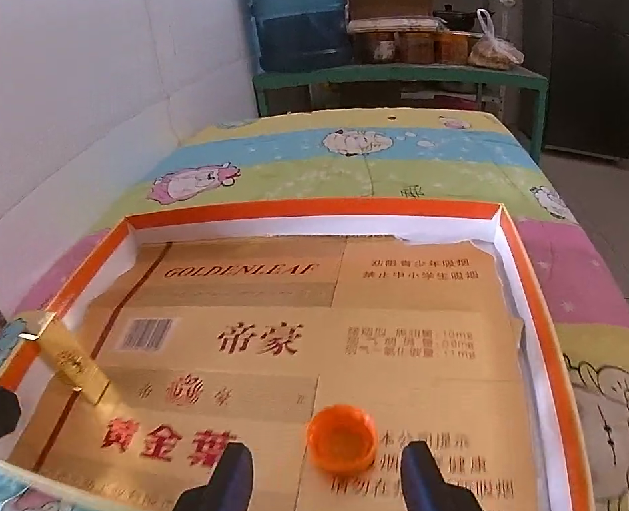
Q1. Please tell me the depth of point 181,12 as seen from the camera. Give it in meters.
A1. 0.653

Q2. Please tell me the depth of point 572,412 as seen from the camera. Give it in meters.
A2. 0.131

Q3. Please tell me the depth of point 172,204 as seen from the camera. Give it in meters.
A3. 0.418

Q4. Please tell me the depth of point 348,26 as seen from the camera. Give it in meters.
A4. 1.054

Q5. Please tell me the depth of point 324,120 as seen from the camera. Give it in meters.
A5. 0.612

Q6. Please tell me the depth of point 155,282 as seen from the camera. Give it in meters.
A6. 0.289

